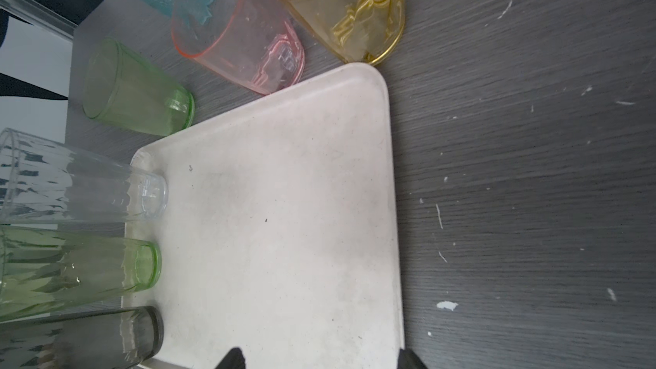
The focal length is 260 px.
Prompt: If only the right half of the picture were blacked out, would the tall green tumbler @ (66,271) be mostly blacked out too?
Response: no

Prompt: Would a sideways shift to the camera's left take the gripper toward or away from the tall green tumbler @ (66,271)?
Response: toward

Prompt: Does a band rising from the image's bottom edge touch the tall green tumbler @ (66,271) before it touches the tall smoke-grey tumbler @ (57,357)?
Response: no

